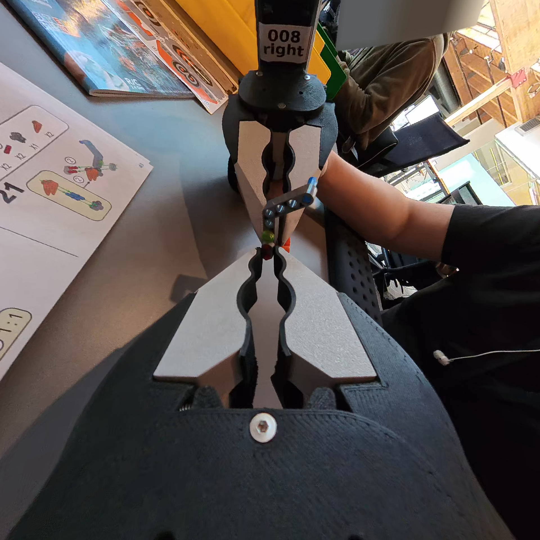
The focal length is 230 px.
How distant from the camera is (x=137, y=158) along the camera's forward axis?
0.173 meters

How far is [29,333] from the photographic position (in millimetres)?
93

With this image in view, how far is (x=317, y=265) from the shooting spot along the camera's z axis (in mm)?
299

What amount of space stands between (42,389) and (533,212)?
51.6cm

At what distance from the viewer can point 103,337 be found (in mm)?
117

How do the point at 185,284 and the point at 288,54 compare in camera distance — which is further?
the point at 288,54

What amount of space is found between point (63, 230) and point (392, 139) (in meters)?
1.294

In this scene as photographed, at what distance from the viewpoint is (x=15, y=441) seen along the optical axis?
0.284 ft

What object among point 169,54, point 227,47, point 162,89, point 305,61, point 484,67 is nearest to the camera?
point 305,61

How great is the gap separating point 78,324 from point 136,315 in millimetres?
26

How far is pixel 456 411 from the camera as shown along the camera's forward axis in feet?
0.942

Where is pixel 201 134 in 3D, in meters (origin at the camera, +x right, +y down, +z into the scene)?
(-0.073, -0.144, 0.240)

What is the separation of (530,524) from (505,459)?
2.09 inches

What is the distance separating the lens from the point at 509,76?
169.76 inches

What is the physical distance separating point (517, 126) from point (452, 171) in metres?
1.492

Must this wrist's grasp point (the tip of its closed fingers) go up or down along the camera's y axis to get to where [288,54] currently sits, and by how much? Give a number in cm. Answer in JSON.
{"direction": "up", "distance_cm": 16.1}

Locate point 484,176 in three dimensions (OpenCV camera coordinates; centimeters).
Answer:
(450.1, -195.9, 476.1)

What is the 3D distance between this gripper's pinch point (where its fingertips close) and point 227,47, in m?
0.388

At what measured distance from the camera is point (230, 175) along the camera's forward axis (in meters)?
0.206

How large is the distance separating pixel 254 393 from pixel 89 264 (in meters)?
0.133

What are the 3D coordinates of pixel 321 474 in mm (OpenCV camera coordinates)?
(10, 39, 43)

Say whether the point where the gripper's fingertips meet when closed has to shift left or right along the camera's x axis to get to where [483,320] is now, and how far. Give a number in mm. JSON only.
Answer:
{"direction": "right", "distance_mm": 291}

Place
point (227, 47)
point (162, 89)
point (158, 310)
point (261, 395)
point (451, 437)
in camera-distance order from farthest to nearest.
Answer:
point (227, 47) > point (162, 89) > point (261, 395) > point (158, 310) > point (451, 437)

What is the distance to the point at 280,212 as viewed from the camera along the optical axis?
13.0 cm

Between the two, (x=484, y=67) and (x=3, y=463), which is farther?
(x=484, y=67)

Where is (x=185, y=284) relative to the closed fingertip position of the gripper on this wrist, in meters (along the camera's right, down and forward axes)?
(-0.059, 0.025, 0.007)

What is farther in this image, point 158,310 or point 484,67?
point 484,67
